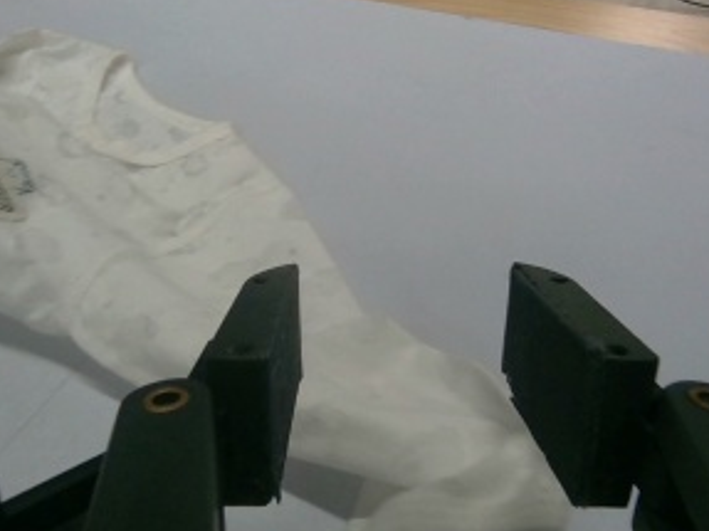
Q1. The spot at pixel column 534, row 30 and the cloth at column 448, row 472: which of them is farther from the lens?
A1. the spot at pixel column 534, row 30

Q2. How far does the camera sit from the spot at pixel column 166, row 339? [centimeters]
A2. 17.7 cm

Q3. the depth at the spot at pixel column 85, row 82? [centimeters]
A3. 33.4 cm

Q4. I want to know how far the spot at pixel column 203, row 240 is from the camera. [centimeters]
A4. 24.1 cm

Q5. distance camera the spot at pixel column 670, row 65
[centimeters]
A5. 31.4 cm

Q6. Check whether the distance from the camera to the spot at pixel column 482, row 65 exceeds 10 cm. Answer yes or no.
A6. yes

